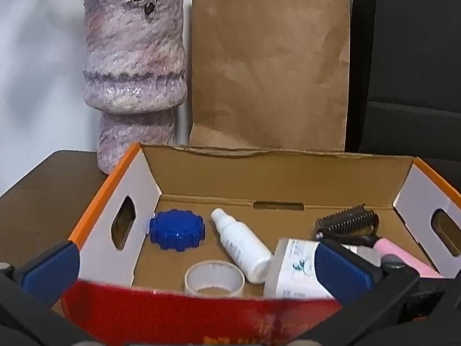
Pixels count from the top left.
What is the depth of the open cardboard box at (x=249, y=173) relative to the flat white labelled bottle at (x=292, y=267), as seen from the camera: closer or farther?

Farther

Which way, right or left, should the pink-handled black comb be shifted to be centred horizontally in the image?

Left

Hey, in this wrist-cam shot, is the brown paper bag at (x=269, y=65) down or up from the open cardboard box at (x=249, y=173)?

Up

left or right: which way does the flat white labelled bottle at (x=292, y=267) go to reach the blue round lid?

Left

